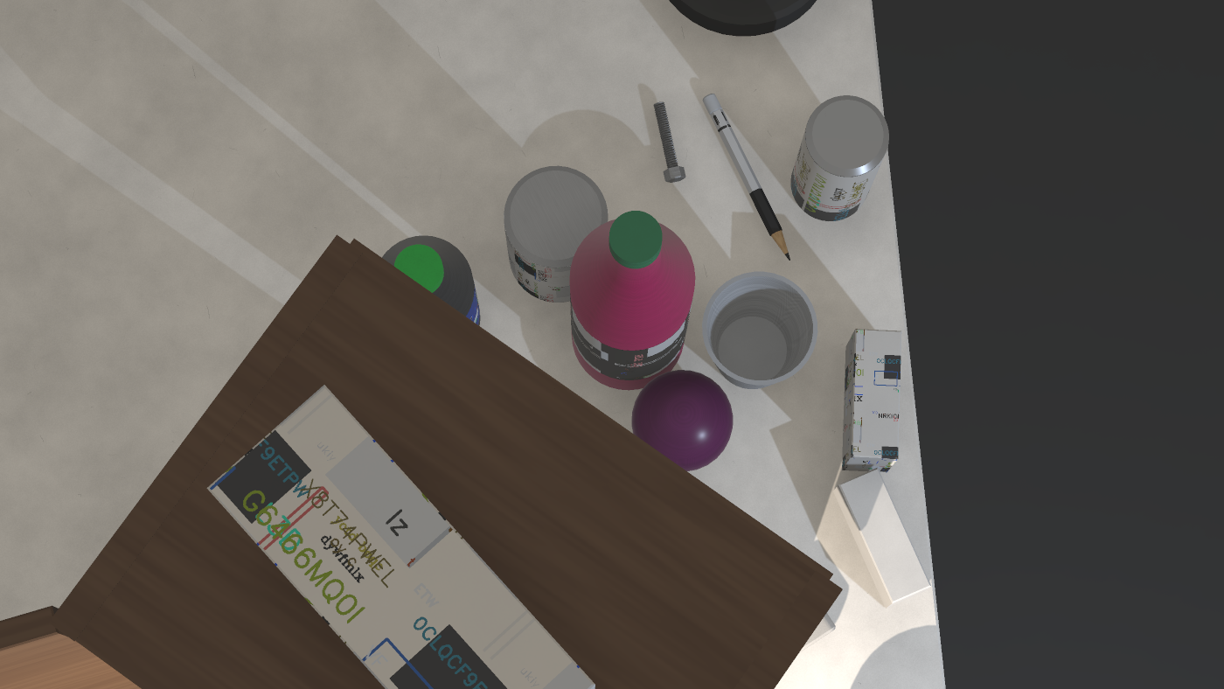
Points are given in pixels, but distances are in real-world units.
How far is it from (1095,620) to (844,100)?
3.318 feet

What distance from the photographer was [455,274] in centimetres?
168.5

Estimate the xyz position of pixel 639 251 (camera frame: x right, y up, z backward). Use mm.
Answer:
(15, 52, -1514)

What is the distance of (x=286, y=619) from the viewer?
1292 mm

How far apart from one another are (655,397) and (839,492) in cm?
13.8

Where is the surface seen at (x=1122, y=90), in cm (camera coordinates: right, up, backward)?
(50.4, 25.1, -266.3)

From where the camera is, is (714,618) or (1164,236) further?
(1164,236)

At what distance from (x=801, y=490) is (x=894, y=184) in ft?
2.95

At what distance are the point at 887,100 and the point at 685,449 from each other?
996 mm

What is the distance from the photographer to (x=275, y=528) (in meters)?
1.08

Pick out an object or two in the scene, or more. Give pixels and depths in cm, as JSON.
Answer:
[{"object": "bottle", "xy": [630, 300], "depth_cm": 158.7}]

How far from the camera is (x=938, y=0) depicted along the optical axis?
2678 millimetres

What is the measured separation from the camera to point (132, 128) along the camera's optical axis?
1.83 metres

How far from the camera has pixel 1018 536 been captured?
8.475 ft

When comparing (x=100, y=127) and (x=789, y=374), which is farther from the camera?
(x=100, y=127)

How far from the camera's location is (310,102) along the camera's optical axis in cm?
183.8

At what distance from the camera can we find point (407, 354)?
131.5 cm
